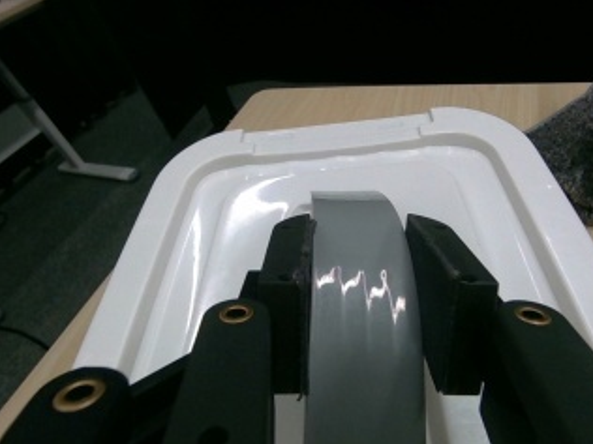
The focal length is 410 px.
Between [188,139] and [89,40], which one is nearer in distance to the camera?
[188,139]

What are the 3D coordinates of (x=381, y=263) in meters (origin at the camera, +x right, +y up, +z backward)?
(0.018, -0.008, -0.083)

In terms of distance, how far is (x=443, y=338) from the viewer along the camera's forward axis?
7.3 centimetres

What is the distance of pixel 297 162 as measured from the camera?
18.0 cm

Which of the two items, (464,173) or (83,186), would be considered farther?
(83,186)

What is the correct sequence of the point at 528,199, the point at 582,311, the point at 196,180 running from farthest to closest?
1. the point at 196,180
2. the point at 528,199
3. the point at 582,311

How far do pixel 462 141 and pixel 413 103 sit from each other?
391 millimetres

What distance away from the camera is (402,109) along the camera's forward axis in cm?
52.8

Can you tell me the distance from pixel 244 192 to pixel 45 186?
2199mm

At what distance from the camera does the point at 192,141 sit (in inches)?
76.70

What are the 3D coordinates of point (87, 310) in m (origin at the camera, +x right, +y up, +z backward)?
(-0.212, -0.090, -0.428)

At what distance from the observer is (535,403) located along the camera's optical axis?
0.05 metres

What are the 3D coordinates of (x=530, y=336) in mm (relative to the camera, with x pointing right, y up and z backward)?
(36, -17, -60)

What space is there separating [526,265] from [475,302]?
0.06 metres

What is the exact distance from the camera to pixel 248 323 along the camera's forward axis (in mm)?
66

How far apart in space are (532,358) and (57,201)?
2.17 metres

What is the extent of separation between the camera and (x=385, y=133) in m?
0.18

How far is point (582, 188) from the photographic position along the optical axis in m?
0.33

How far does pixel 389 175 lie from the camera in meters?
0.16

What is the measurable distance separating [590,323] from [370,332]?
60 mm

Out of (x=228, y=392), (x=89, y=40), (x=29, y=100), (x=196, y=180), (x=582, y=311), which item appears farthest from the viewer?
(x=89, y=40)

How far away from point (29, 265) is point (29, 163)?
79.5cm

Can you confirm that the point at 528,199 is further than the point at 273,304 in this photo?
Yes
